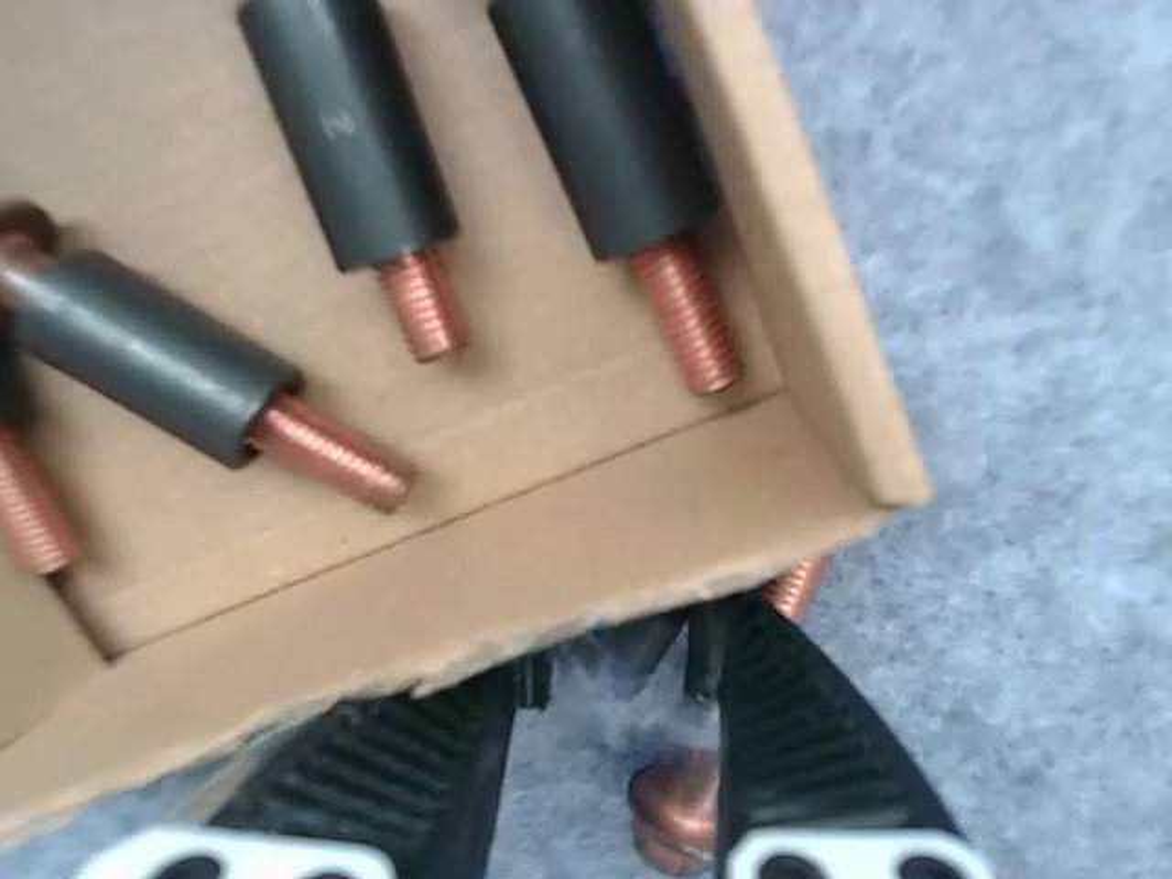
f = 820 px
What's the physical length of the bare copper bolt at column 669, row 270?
About 2.0 cm
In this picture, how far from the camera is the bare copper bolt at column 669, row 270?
About 10.3 cm
